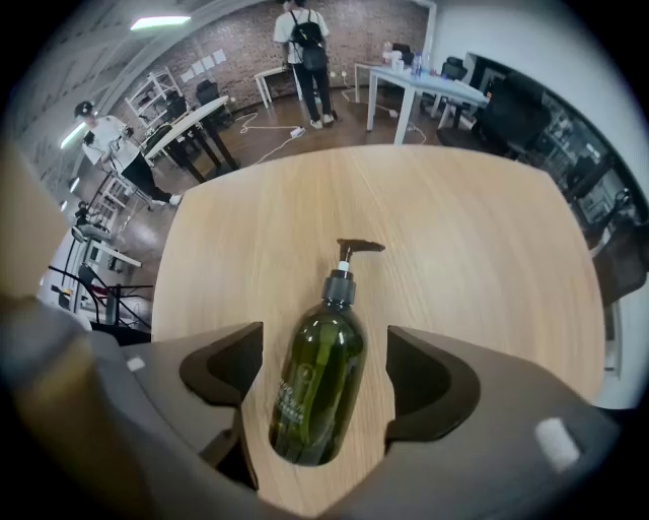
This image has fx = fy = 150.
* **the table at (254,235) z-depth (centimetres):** 17.8
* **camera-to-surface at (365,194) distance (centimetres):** 18.0
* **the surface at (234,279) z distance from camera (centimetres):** 15.9
